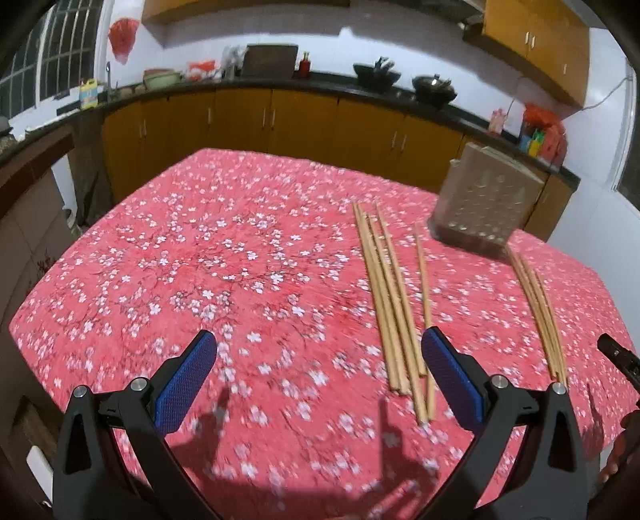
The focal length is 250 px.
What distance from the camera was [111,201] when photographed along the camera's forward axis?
1.010 m

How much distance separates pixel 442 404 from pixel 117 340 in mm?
264

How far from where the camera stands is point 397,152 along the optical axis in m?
1.301

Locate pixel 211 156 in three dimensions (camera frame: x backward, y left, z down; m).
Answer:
(-0.431, 0.216, -0.207)

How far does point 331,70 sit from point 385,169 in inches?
36.58

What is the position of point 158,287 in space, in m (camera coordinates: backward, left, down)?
(-0.191, 0.147, 0.025)

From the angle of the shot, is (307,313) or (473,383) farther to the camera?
(307,313)

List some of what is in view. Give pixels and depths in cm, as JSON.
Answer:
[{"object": "table", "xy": [119, 288], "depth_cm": 17.9}]

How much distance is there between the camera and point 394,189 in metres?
0.423

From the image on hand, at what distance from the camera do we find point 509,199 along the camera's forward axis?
0.828 ft

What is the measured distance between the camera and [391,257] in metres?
0.270

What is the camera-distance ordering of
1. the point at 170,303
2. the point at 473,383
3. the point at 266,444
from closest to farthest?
the point at 473,383 < the point at 266,444 < the point at 170,303

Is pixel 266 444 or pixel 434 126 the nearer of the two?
pixel 266 444

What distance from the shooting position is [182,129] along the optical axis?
1.317 meters

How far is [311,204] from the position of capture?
0.336 meters

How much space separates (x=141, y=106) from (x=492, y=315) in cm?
176.3

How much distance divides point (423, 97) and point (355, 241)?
155.5 centimetres

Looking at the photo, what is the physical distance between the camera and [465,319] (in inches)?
8.56
